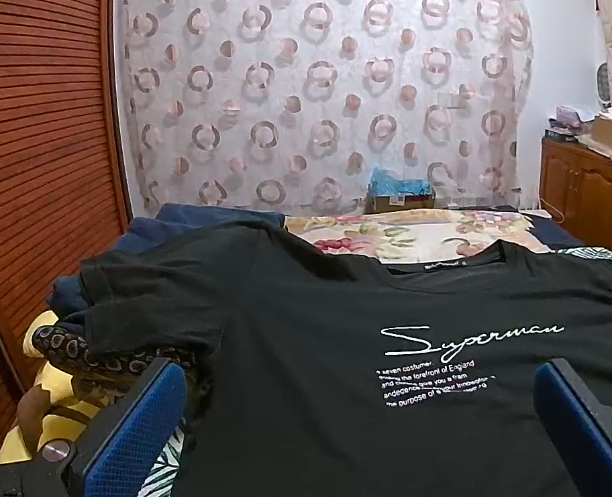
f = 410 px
Tell me how far into the scene the surface at [306, 0] sits, measured from the camera. [meters] A rough figure will do. Reply in plain English.
Relative to the camera, the surface at [306, 0] sits at a depth of 1.9 m.
Of the surface at [243, 406] and the surface at [223, 8], which lies nearer to the camera? Reply in plain English.
The nearer to the camera, of the surface at [243, 406] and the surface at [223, 8], is the surface at [243, 406].
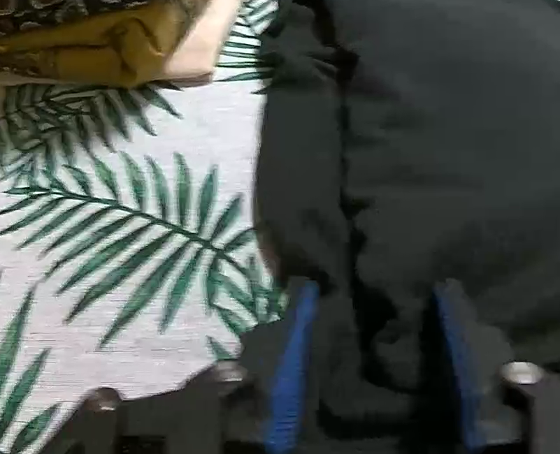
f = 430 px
Tell me how far into the scene the surface at [445, 37] sits, measured from the camera. [meters] A rough figure will do. Reply in plain English.
Relative to the camera, the surface at [445, 37] sits at a depth of 0.2 m.
Of the surface at [269, 429] and the surface at [390, 281], which lies nearer to the camera? Reply in plain English.
The nearer to the camera, of the surface at [269, 429] and the surface at [390, 281], is the surface at [269, 429].
